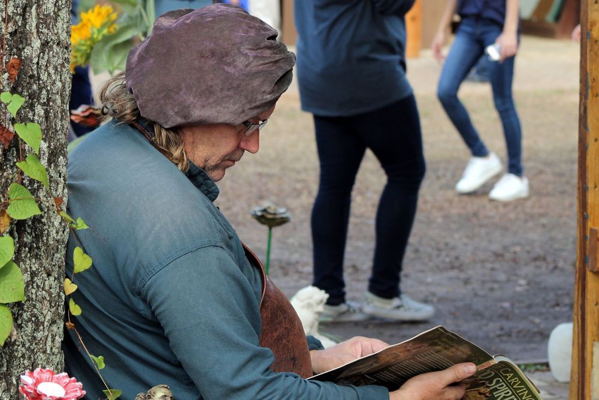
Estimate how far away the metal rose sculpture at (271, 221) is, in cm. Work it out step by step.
Edge pixels: (252, 209), (268, 274)
True span ≈ 27.4 cm
Span in the image = sqrt((268 - 252)^2 + (274 - 209)^2) = 67 px
Focal length ≈ 1540 px
Distance from the camera = focal length * true span / span in the image = 1540 * 27.4 / 67 = 629.8 cm
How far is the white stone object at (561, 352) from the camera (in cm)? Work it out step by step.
Edge pixels: (561, 323), (559, 382)
True span ≈ 21.4 cm
Span in the image = sqrt((561 - 559)^2 + (382 - 323)^2) = 59 px
Distance from the camera = focal length * true span / span in the image = 1540 * 21.4 / 59 = 558.6 cm
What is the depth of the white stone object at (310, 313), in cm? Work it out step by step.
Edge pixels: (304, 287), (332, 346)
True span ≈ 24.0 cm
Span in the image = sqrt((332 - 304)^2 + (346 - 287)^2) = 65 px
Distance from the camera = focal length * true span / span in the image = 1540 * 24.0 / 65 = 568.6 cm
